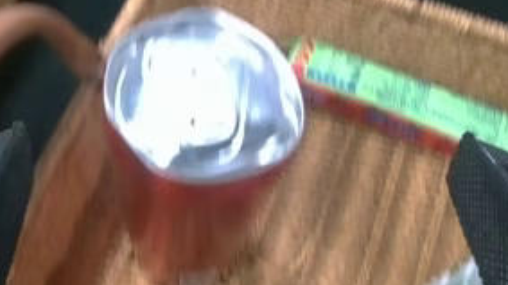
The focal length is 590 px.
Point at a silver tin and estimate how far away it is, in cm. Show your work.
Position in the image: (203, 92)
Edges: (113, 126), (289, 68)
Span in the image = sqrt((289 - 113)^2 + (126 - 68)^2) = 185 px
Actual span: about 5.2 cm
Depth = focal length * actual span / span in the image = 590 * 5.2 / 185 = 16.6 cm
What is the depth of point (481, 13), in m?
0.366
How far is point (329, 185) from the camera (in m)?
0.315
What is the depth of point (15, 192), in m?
0.112
